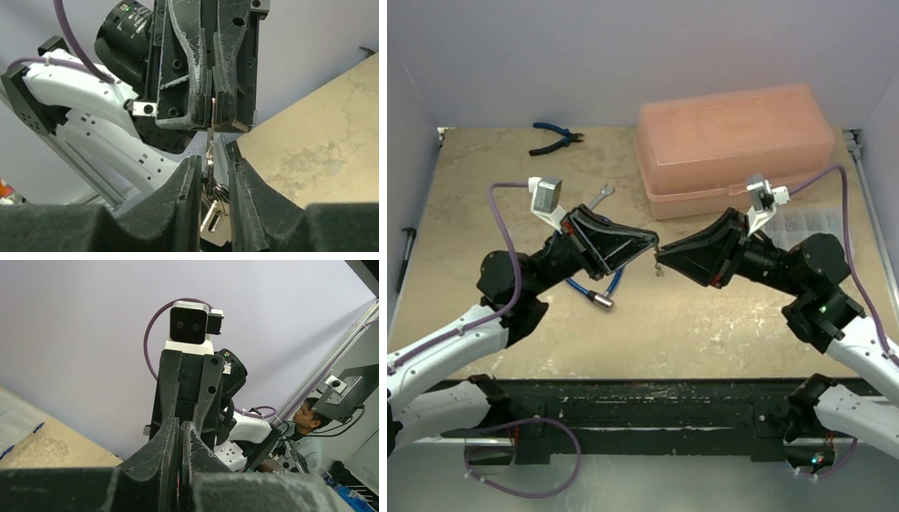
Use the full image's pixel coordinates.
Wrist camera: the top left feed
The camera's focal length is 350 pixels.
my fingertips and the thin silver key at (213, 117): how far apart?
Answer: The thin silver key at (213, 117) is 13 mm away.
